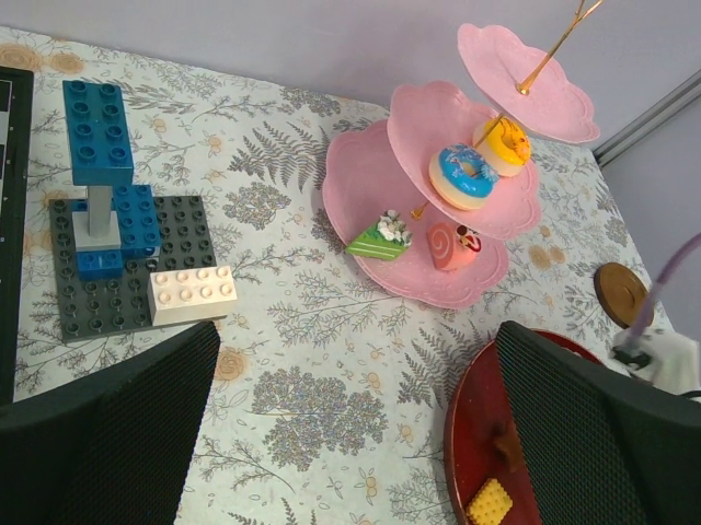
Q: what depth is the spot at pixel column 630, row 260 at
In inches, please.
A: Depth: 29.5 inches.
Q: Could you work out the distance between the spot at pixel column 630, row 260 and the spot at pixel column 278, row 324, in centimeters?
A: roughly 60.7 centimeters
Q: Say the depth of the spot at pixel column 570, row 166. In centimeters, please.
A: 80.2 centimeters from the camera.
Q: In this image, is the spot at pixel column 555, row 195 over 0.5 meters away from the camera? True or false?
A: True
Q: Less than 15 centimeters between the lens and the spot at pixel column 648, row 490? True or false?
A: True
